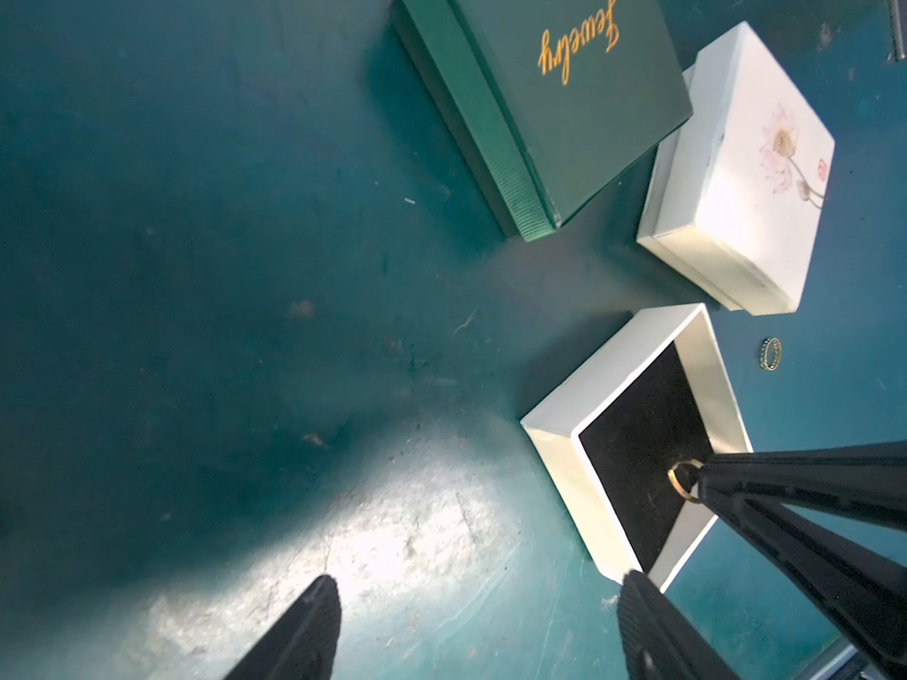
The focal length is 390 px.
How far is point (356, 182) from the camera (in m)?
0.129
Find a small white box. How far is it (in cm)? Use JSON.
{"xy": [742, 170], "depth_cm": 16.6}
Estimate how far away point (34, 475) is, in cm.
9.7
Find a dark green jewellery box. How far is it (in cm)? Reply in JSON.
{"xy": [542, 57], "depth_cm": 11.9}
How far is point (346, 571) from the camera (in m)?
0.133
